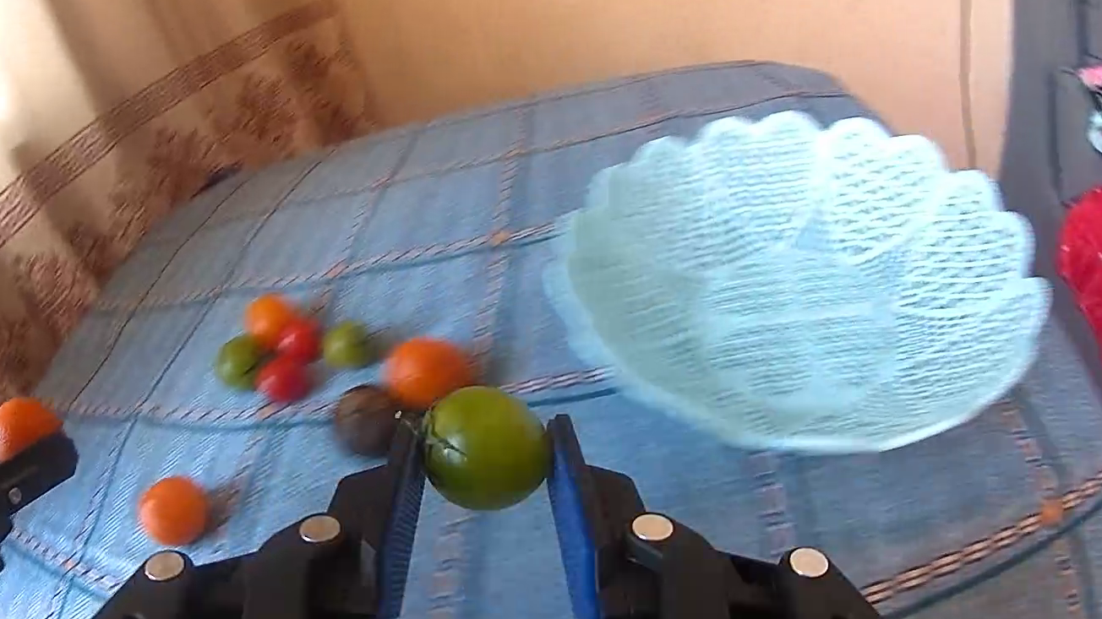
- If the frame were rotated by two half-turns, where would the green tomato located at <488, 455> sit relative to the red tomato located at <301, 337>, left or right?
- Right.
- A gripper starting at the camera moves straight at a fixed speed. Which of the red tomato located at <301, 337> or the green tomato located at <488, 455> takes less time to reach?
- The green tomato.
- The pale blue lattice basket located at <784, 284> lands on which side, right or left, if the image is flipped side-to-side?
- Left.
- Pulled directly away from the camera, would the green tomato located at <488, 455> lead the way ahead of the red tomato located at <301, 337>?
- No.
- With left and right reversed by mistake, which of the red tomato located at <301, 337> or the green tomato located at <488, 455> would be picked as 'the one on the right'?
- The red tomato.
